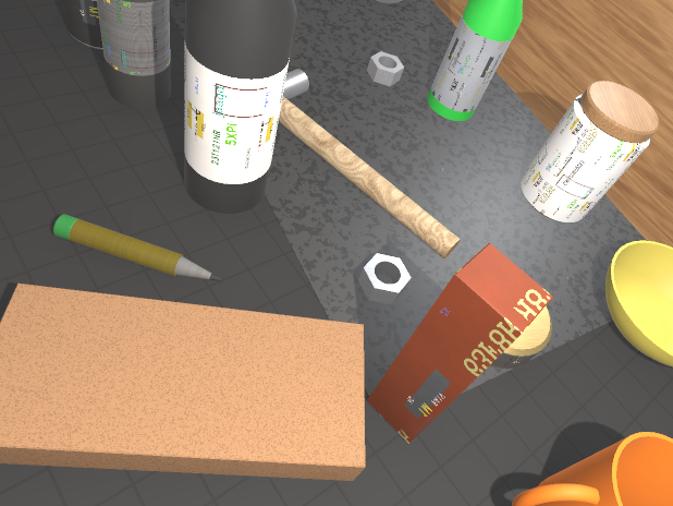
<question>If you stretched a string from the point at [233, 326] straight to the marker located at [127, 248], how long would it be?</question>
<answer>116 mm</answer>
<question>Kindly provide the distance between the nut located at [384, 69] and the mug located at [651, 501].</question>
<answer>527 mm</answer>
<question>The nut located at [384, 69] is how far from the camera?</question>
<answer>665 mm</answer>
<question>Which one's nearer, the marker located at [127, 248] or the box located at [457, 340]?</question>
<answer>the box</answer>
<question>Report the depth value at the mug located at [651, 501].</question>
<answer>377 mm</answer>
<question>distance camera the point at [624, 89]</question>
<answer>535 mm</answer>
